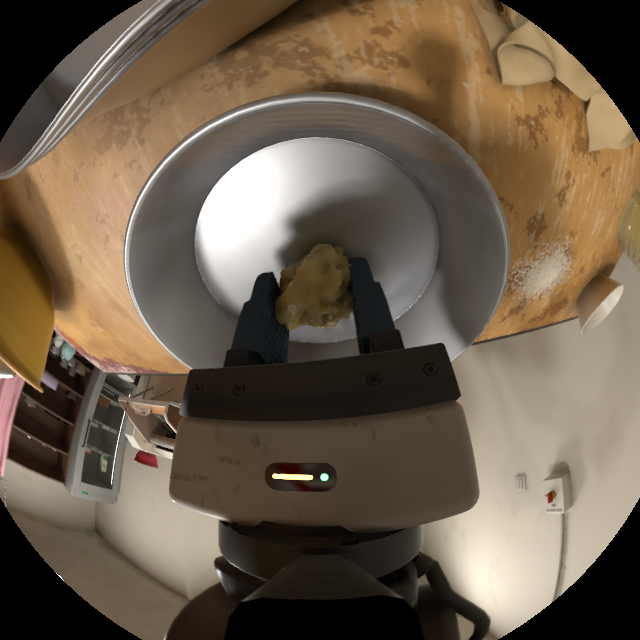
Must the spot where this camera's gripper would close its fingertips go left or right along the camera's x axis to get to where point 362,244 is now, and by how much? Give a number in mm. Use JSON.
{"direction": "right", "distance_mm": 28}

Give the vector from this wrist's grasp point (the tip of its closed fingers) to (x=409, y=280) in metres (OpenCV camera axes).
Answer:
(0.066, -0.010, 0.017)

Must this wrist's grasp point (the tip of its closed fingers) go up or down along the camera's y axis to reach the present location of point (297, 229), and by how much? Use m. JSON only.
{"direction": "up", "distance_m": 0.033}

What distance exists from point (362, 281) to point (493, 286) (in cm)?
6.8

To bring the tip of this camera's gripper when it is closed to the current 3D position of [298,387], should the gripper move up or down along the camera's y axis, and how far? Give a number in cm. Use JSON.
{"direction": "down", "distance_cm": 3.9}

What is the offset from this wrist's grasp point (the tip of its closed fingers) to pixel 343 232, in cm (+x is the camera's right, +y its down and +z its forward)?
(1.6, -3.2, -1.1)

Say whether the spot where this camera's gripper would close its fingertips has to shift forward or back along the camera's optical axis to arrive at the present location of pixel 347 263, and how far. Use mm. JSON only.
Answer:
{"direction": "back", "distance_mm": 19}

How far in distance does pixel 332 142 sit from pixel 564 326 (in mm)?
933

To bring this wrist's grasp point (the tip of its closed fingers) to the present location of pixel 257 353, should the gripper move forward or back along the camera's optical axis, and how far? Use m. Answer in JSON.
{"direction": "back", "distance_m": 0.044}

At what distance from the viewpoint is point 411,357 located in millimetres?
63

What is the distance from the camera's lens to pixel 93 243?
0.103 meters

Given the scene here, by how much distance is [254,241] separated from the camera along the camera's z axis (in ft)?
0.399

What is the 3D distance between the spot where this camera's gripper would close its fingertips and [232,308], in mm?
77

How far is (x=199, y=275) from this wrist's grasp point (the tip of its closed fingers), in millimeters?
83

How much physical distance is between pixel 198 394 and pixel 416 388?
0.237 feet

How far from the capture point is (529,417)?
599 millimetres

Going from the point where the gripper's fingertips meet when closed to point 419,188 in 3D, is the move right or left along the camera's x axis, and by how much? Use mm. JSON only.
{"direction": "right", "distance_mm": 56}

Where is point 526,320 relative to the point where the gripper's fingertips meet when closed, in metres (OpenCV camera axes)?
(0.261, 0.019, 0.060)

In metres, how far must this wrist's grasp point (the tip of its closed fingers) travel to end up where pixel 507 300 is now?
0.193

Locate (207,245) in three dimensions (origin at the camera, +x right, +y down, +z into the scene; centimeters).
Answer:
(-7.1, -4.7, 12.1)
